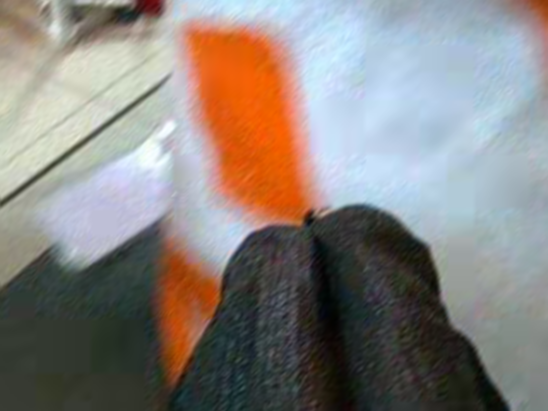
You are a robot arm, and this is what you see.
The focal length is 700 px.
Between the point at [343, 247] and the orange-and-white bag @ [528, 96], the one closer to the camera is the point at [343, 247].
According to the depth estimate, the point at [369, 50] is 12.6 cm from the camera.
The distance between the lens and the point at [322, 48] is 13.1 cm.
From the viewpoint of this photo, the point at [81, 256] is 34.8 cm away.
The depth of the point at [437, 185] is 12.8 cm.
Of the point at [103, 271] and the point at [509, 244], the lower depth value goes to the point at [509, 244].
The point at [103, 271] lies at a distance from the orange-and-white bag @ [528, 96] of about 26.7 cm.
